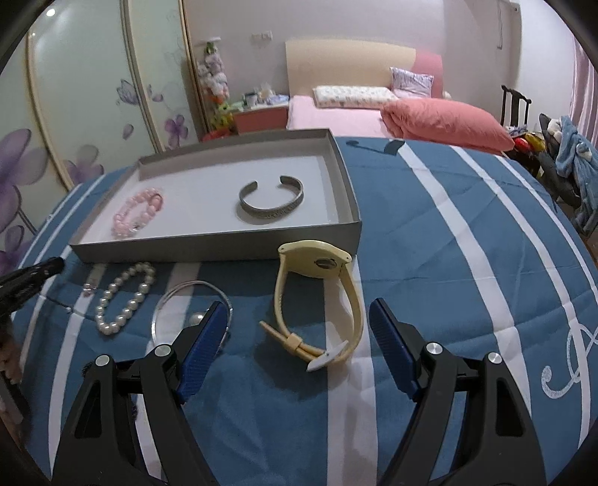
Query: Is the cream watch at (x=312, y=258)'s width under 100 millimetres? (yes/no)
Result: Yes
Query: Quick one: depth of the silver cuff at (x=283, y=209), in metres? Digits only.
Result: 0.219
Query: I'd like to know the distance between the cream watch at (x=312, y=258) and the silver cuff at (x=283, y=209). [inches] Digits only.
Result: 3.4
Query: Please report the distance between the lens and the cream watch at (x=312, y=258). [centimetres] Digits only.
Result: 14.7
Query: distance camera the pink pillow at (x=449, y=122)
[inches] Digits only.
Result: 32.2
